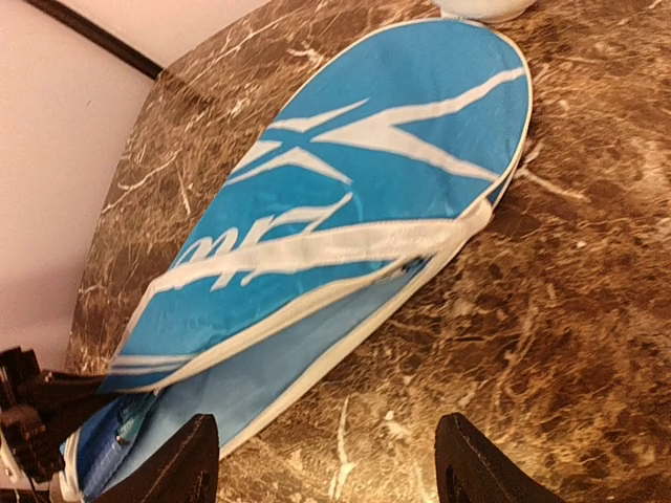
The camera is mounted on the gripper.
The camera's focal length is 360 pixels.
The distance from the camera to the point at (308, 367) is 230 mm.
Taking depth into account, the point at (574, 471) and the point at (381, 447) are 112 mm apart.
Depth-wise, the point at (100, 286) exceeds the point at (260, 405) by 264 mm.
The depth at the point at (381, 447) is 191 mm.
In camera coordinates, the point at (324, 433) has a depth of 215 mm.
In the depth comparison of the point at (574, 471) and the point at (623, 190), the closer one is the point at (574, 471).
